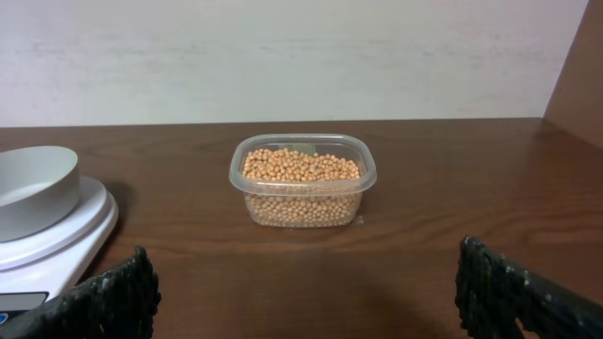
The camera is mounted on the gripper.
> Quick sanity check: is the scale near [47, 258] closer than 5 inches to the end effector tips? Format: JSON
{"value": false}
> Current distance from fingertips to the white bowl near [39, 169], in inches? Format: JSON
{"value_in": 15.3}
